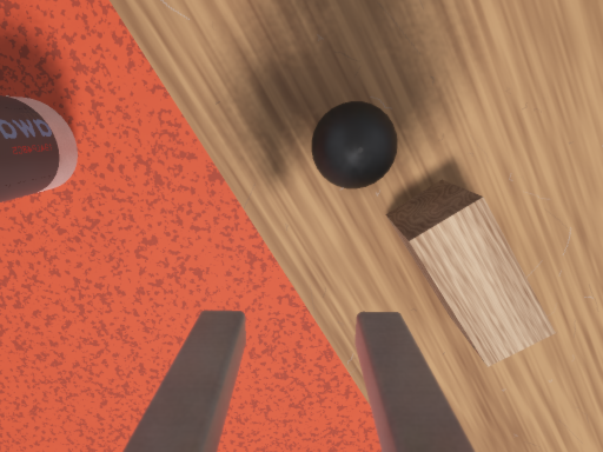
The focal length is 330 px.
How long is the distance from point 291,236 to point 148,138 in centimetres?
9.9

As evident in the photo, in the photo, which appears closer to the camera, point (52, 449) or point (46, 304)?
point (46, 304)

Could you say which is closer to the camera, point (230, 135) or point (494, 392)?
point (230, 135)

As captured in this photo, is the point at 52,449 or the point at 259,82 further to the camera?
the point at 52,449

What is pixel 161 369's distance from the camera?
23.5 cm

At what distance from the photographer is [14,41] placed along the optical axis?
172 millimetres

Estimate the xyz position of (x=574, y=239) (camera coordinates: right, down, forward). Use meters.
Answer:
(0.168, 0.008, 0.203)

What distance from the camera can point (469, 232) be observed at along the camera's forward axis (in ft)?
0.503

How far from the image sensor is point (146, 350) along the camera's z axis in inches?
9.06

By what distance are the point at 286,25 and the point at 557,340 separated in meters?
0.264

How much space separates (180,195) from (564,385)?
0.971ft

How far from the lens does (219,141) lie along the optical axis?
187mm

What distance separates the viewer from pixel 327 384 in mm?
238

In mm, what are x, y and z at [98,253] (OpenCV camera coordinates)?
(-128, 18, 208)

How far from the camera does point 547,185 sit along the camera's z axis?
0.193 m

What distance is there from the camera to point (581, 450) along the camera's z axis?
256 mm

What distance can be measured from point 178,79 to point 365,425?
26.7 cm
